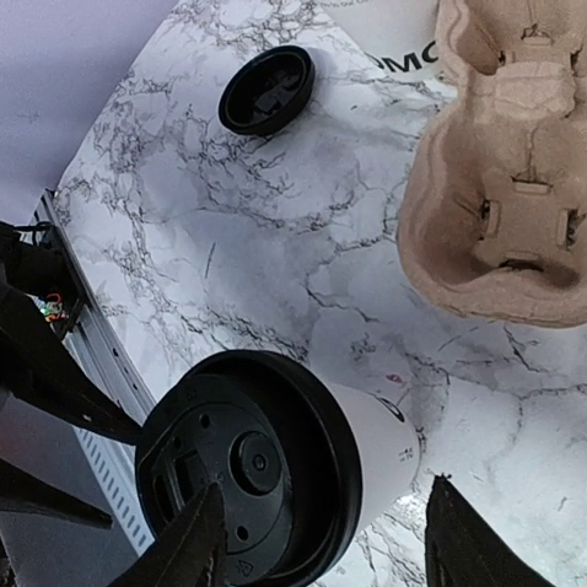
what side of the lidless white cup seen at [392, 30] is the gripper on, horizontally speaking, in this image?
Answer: left
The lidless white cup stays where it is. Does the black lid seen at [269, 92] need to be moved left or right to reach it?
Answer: right
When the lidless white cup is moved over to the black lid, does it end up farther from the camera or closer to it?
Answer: farther
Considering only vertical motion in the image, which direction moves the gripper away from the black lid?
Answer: down
